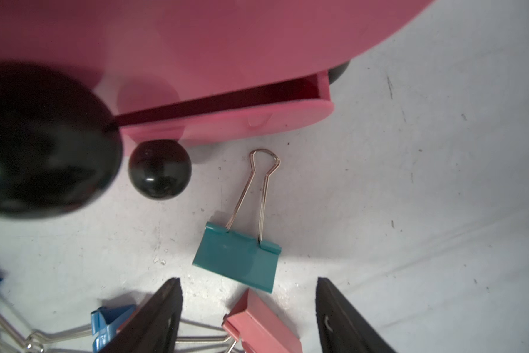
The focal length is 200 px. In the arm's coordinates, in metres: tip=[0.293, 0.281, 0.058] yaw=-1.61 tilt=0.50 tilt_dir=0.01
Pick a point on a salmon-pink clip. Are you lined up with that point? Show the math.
Salmon-pink clip: at (260, 323)
Going straight down, the gripper lands at: (251, 267)
Gap right in the image ≈ 0.006 m
Gap up in the image ≈ -0.031 m
Image right, in the arm's axes = (cos(yaw), sin(yaw)) = (cos(-1.61), sin(-1.61)) = (-0.039, -0.999)
Image up, in the arm's axes = (-sin(yaw), cos(yaw)) = (0.999, -0.039)
Move = gap right × image right + gap up × image up = 0.006 × (-0.039, -0.999) + (-0.031) × (0.999, -0.039) = (-0.031, -0.005) m
New position = tip + move = (0.293, 0.281) + (-0.031, -0.005) = (0.262, 0.276) m
Length of the move = √((-0.031)² + (-0.005)²) = 0.031 m
Lined up (within 0.02 m)? 0.031 ≥ 0.02, so no
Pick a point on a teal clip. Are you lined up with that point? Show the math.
Teal clip: at (238, 259)
Going straight down, the gripper lands at: (251, 267)
Gap right in the image ≈ -0.008 m
Gap up in the image ≈ 0.005 m
Image right, in the arm's axes = (cos(yaw), sin(yaw)) = (cos(-1.61), sin(-1.61)) = (-0.039, -0.999)
Image up, in the arm's axes = (-sin(yaw), cos(yaw)) = (0.999, -0.039)
Move = gap right × image right + gap up × image up = -0.008 × (-0.039, -0.999) + 0.005 × (0.999, -0.039) = (0.005, 0.008) m
New position = tip + move = (0.293, 0.281) + (0.005, 0.008) = (0.298, 0.289) m
Length of the move = √(0.005² + 0.008²) = 0.009 m
Lined up (within 0.02 m)? 0.009 < 0.02, so yes
